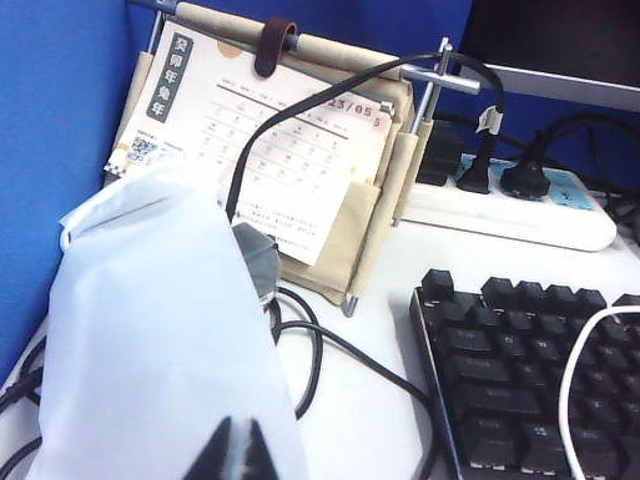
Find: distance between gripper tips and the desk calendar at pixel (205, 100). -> 0.308 metres.
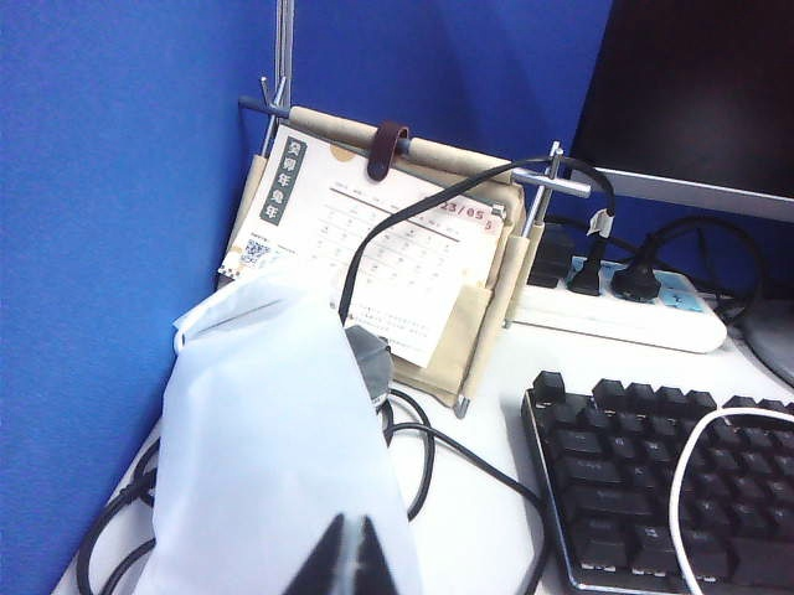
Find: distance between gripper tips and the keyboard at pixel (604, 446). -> 0.247 metres.
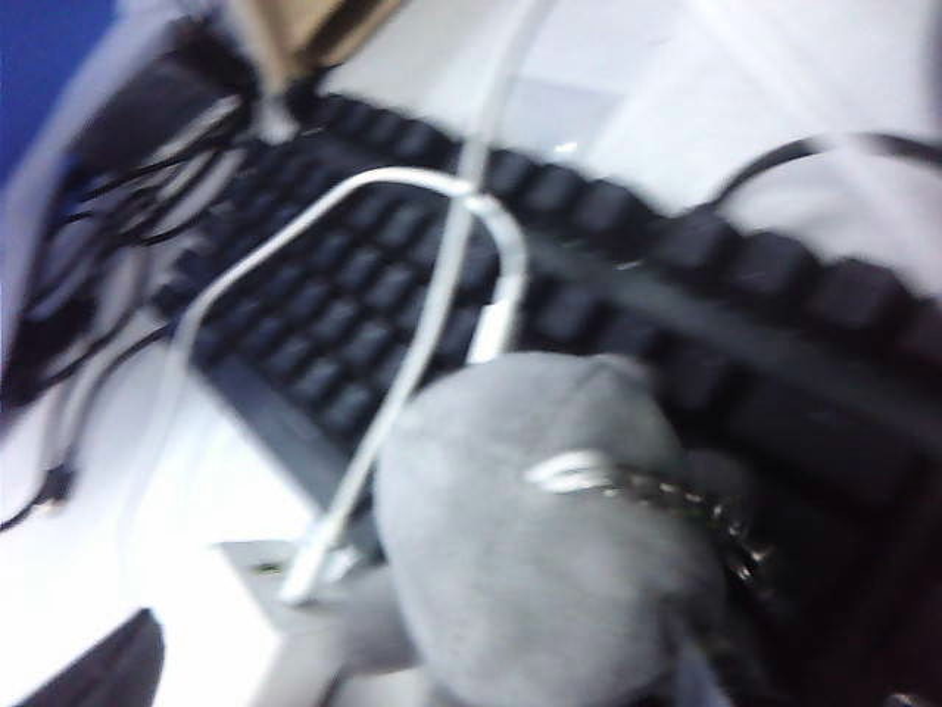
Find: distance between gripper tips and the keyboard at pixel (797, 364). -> 0.096 metres.
